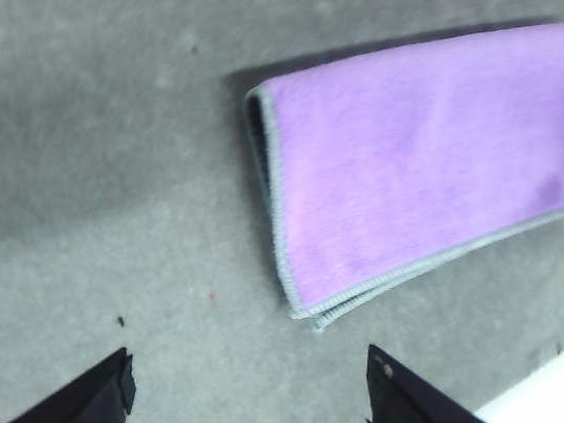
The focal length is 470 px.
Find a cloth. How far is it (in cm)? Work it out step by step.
Pixel: (413, 167)
Opposite edges: (402, 46), (446, 262)
Size in pixels = √((446 − 402)² + (262 − 46)²) = 220 px
True size ≈ 12.3 cm
Depth = focal length × true size ÷ size in pixels = 470 × 12.3 ÷ 220 = 26.3 cm
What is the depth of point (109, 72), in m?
0.197
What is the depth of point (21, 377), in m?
0.198
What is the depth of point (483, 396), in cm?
32.4
